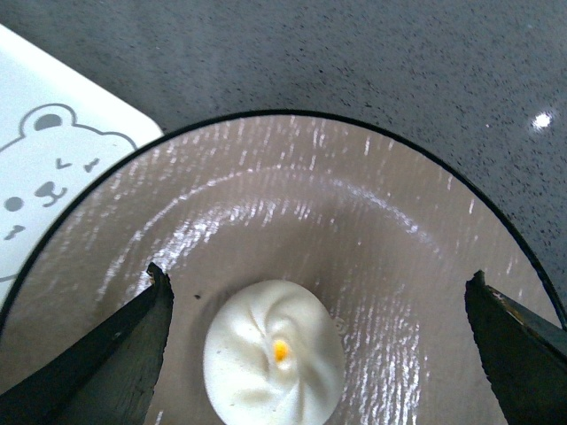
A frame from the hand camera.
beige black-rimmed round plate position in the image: (353, 196)
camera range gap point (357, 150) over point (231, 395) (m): 0.053
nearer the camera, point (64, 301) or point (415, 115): point (64, 301)
